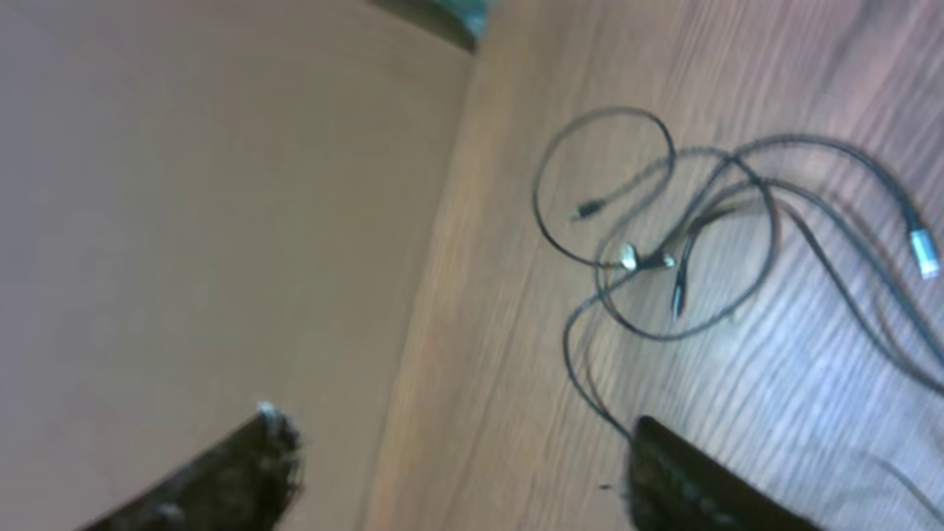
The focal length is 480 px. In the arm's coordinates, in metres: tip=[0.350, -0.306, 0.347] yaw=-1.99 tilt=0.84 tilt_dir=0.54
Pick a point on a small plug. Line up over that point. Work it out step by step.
Small plug: pixel (922, 244)
Going straight down, the gripper lands at: (791, 316)
Error right in the picture: about 0.072 m
Error up in the picture: about 0.053 m
Picture right, in the arm's axes = (cos(yaw), sin(yaw)) = (cos(-1.99), sin(-1.99)) = (-0.407, -0.913)
Picture up, in the arm's axes = (-sin(yaw), cos(yaw)) = (0.913, -0.407)
Move = error right * picture right + error up * picture up = 0.072 * (-0.407, -0.913) + 0.053 * (0.913, -0.407) = (0.019, -0.087) m
Goal = tip + move = (0.350, -0.306) + (0.019, -0.087) = (0.369, -0.393) m
Distance to move = sqrt(0.019^2 + (-0.087)^2) = 0.089 m
Lined up already (within 0.02 m)? 0.089 >= 0.02, so no
